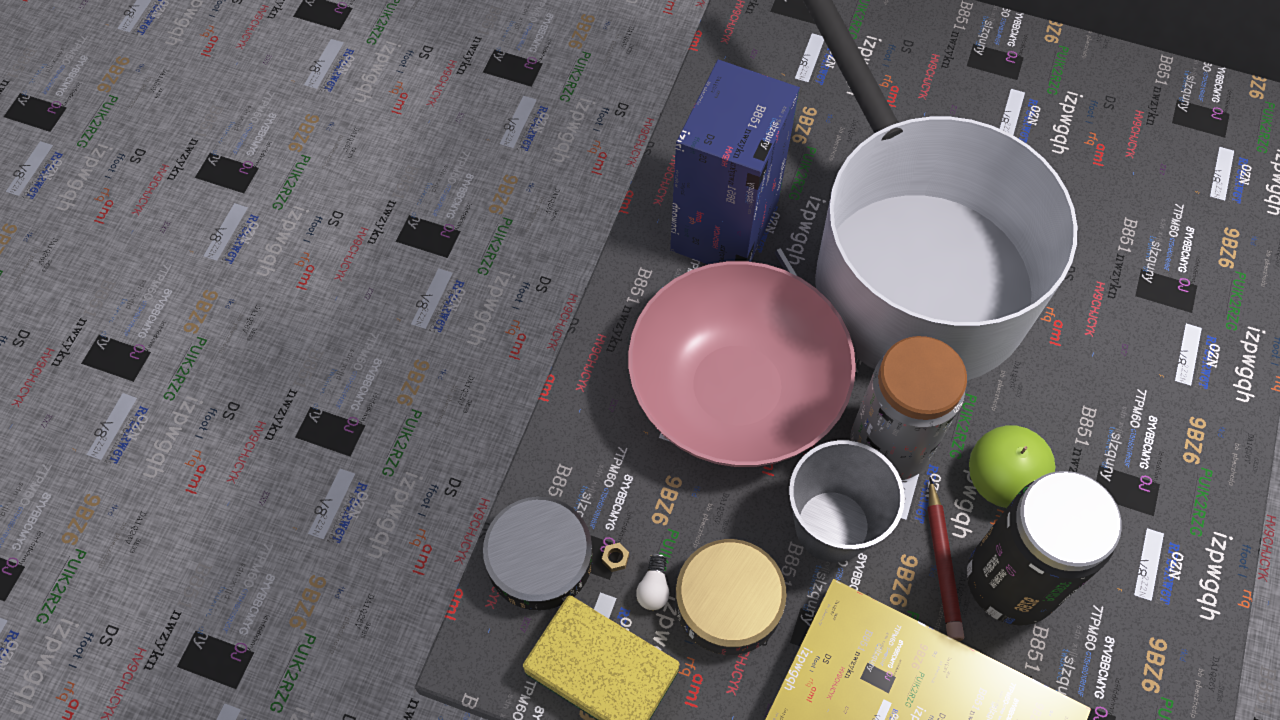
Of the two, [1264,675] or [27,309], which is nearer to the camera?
[1264,675]

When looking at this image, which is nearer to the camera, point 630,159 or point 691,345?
point 691,345

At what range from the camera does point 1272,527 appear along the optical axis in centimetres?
188.4

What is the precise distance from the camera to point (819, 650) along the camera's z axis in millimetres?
966

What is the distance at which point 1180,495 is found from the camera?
1.059 meters

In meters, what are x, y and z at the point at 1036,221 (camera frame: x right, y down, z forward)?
(0.343, -0.120, 1.110)

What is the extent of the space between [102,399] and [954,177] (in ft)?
4.553

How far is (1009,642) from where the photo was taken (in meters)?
1.005

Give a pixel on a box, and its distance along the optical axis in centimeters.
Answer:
(731, 164), 100.6 centimeters

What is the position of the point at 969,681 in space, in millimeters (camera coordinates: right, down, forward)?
(245, 239, 957)

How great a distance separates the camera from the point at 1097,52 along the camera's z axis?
1.262 metres

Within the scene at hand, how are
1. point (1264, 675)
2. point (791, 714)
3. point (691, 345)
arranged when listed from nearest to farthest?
point (791, 714) < point (691, 345) < point (1264, 675)

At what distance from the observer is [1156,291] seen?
1.144 meters

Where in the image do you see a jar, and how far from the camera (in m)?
(911,402), 0.943 m

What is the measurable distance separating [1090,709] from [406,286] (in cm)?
136.3

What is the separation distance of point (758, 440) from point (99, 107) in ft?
5.279

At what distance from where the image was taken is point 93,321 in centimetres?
202.2

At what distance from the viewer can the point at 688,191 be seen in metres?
1.064

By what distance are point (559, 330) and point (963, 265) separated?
965 millimetres
